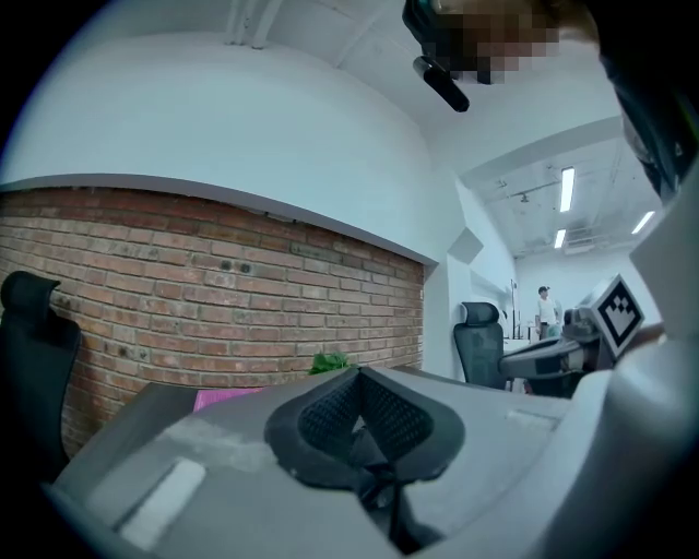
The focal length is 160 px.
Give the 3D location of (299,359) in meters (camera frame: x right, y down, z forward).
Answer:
(-0.204, 0.312, 0.594)

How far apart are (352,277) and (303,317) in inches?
11.53

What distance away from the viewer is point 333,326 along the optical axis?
0.694m

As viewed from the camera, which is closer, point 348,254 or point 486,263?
point 348,254

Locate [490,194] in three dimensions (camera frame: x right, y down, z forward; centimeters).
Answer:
(230.3, -142.3, 205.9)

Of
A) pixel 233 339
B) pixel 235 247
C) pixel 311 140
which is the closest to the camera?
pixel 233 339

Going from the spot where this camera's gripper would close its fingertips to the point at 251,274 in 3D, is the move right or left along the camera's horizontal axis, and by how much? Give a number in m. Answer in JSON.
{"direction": "left", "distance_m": 0.372}

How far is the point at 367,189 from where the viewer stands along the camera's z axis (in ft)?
2.365

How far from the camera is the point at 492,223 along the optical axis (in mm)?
2351

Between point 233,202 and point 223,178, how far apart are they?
0.098 meters

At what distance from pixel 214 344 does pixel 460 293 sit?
1323 millimetres

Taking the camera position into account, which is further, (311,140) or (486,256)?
(486,256)

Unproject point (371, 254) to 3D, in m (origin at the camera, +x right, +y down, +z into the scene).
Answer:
(0.107, -0.137, 0.867)

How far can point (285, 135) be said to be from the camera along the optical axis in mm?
520

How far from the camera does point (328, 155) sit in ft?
2.038

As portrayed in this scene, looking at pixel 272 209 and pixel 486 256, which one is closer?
pixel 272 209

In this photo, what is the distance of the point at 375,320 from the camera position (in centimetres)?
82.0

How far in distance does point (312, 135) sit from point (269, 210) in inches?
16.39

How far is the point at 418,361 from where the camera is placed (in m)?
0.967

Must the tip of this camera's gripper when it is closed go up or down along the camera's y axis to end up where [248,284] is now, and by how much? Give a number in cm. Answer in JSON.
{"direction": "up", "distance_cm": 3.9}

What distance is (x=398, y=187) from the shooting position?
0.862 meters

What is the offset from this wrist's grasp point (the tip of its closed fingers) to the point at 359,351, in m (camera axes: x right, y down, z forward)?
(0.030, 0.283, 0.637)

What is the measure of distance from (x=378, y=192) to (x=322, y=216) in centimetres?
35.7

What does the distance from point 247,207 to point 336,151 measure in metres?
0.477

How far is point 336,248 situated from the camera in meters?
0.755

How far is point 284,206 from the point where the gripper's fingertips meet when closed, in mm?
578

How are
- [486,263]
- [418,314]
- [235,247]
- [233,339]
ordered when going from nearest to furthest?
[233,339]
[235,247]
[418,314]
[486,263]
